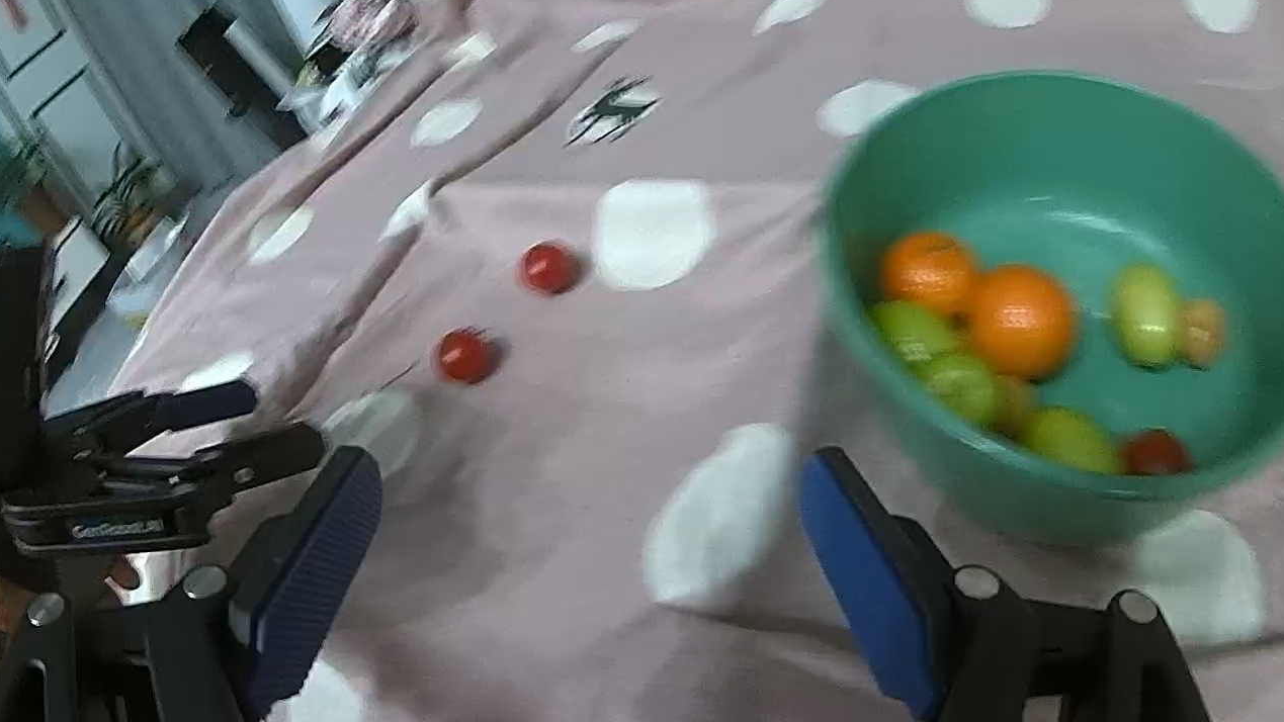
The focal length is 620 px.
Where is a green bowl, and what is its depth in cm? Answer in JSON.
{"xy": [1067, 175], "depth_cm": 22.8}
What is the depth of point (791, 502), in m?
0.183
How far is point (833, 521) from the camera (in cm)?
9.4
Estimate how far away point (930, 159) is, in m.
0.243
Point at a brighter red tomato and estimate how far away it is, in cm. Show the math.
Location: (466, 357)
Edges: (434, 356), (498, 356)
Size in pixels = 498 - 434 = 64 px
True size: about 3.3 cm
Distance = focal length * true size / size in pixels = 620 * 3.3 / 64 = 32.0 cm
